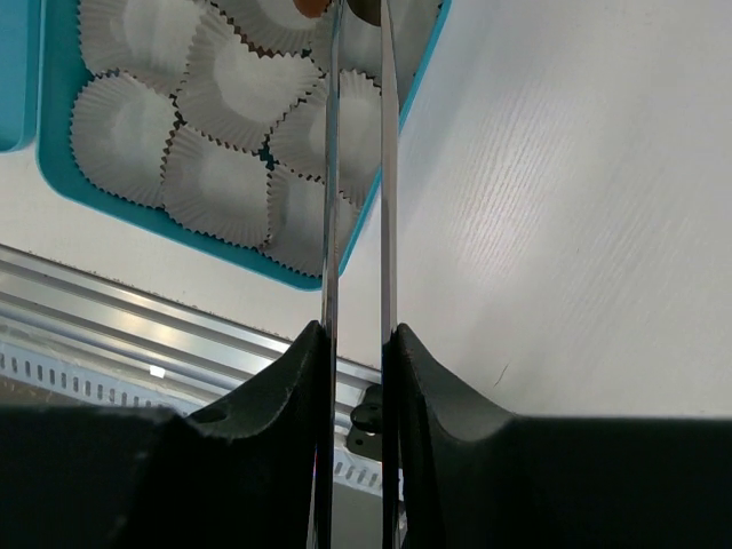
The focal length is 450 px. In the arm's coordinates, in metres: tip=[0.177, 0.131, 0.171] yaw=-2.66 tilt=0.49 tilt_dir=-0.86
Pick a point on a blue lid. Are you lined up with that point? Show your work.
Blue lid: at (21, 132)
Going straight down, the gripper lands at: (391, 211)
Error right in the image ~ -0.252 m
Error up in the image ~ 0.044 m
Image right, in the arm's axes = (cos(yaw), sin(yaw)) = (cos(-2.66), sin(-2.66)) = (-0.886, -0.463)
Image up, in the arm's axes = (-sin(yaw), cos(yaw)) = (0.463, -0.886)
Move = error right * image right + error up * image up = -0.252 * (-0.886, -0.463) + 0.044 * (0.463, -0.886) = (0.244, 0.078) m
New position = tip + move = (0.177, 0.131) + (0.244, 0.078) = (0.421, 0.209) m
Distance to move = sqrt(0.244**2 + 0.078**2) = 0.256 m
Lined up (within 0.02 m)? 0.256 >= 0.02, so no
